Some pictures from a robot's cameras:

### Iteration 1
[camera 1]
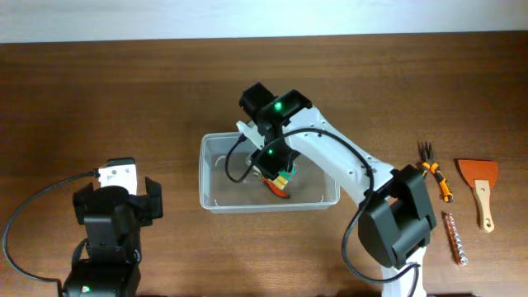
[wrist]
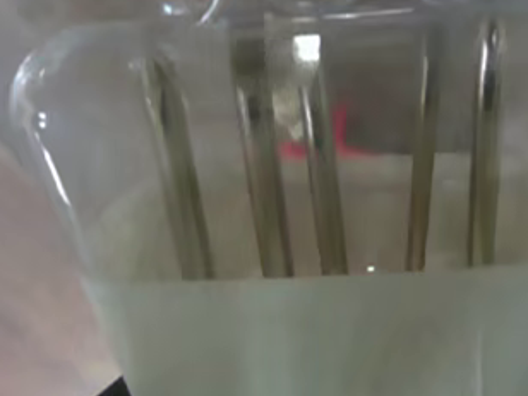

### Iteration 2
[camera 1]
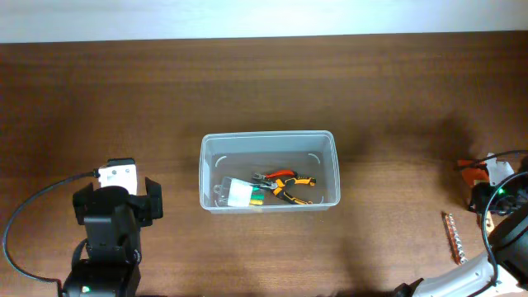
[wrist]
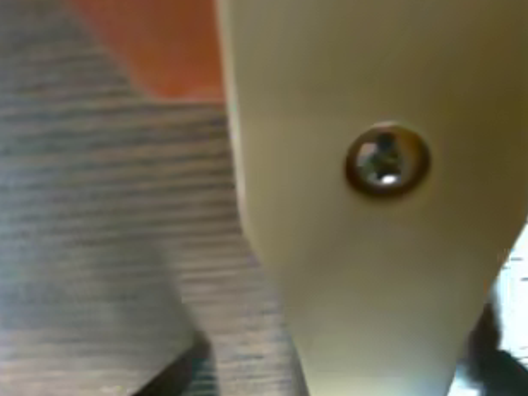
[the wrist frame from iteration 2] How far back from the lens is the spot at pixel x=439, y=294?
66 mm or so.
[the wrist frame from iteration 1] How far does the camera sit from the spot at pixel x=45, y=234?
Its depth is about 208 mm.
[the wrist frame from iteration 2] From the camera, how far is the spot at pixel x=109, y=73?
The spot at pixel x=109, y=73 sits about 75 mm away.
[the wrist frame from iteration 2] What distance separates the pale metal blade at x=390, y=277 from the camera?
It's 66 mm away.
